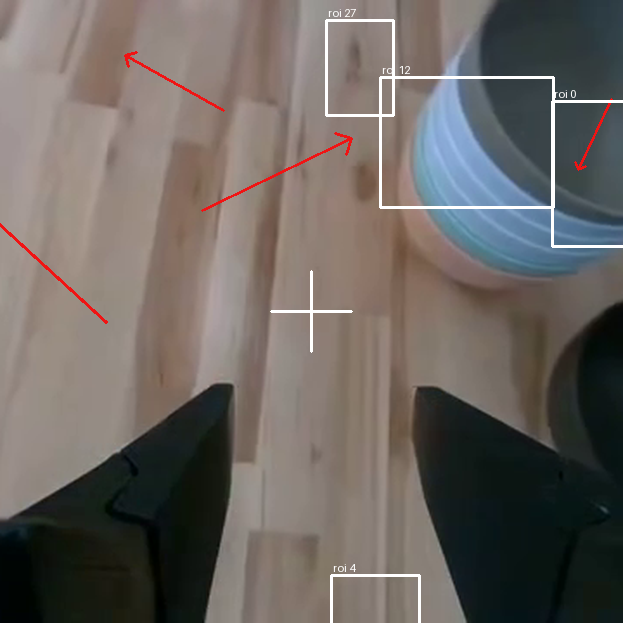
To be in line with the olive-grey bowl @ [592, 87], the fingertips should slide 179 millimetres right.
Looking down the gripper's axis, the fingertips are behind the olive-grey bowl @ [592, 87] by 272 millimetres.
